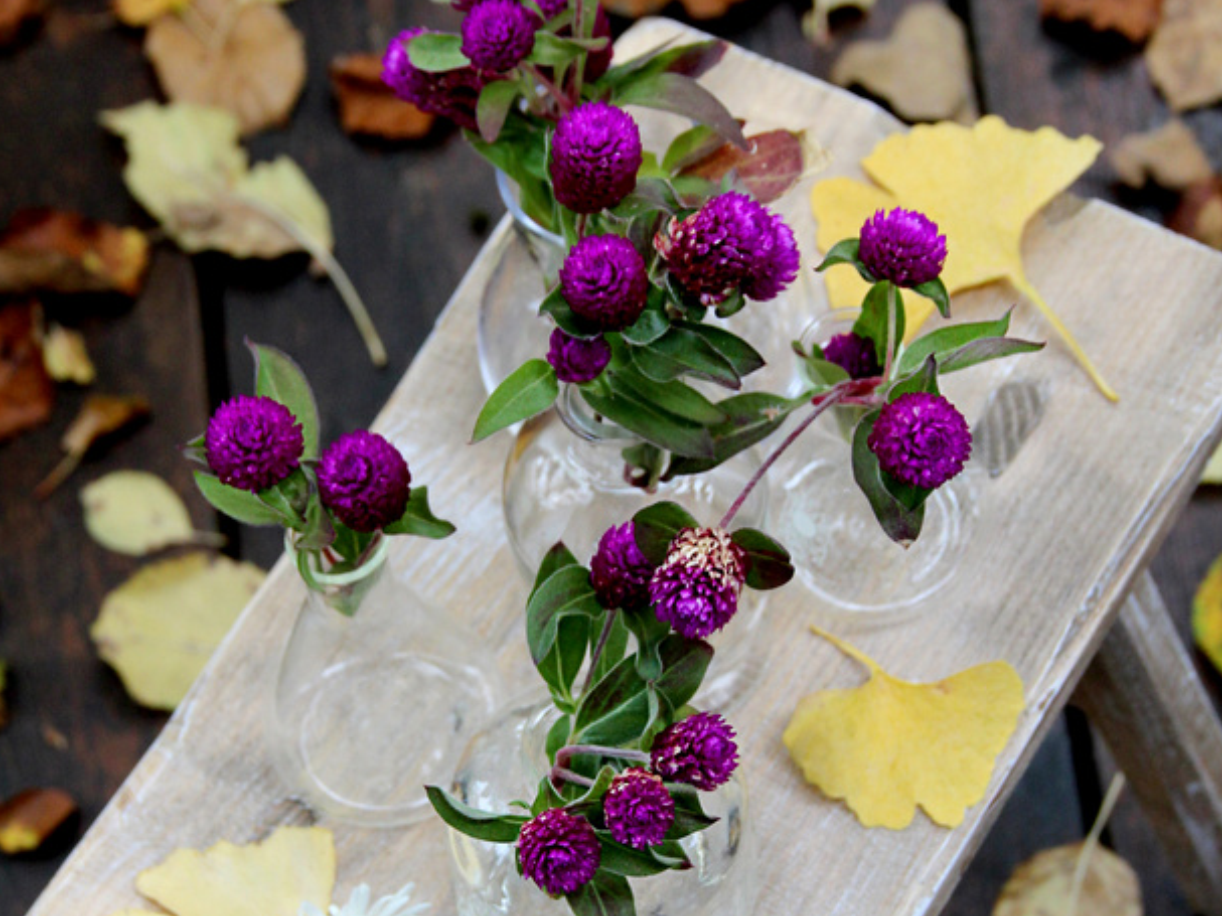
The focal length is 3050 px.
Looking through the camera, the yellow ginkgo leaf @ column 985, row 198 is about 786 millimetres away.
